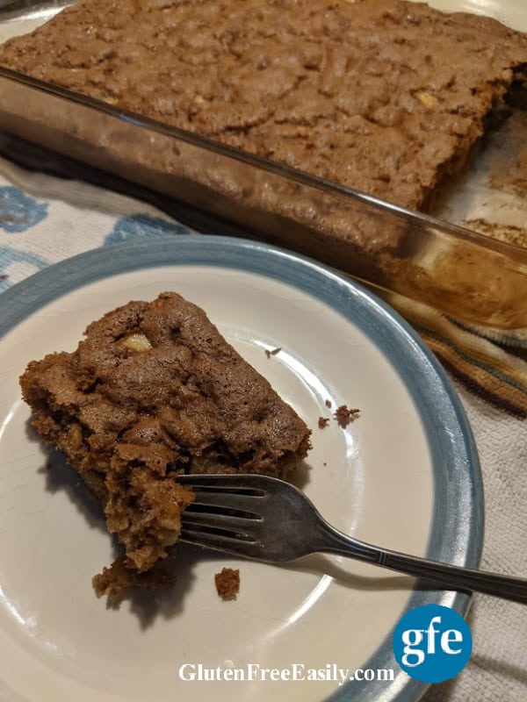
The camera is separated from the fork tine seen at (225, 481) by 31.6 centimetres.
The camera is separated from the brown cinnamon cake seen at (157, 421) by 32.5 centimetres.
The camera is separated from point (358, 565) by 31.5 centimetres.
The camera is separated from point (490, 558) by 34.7 centimetres.
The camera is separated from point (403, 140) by 43.1 centimetres.
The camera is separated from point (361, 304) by 36.3 centimetres.
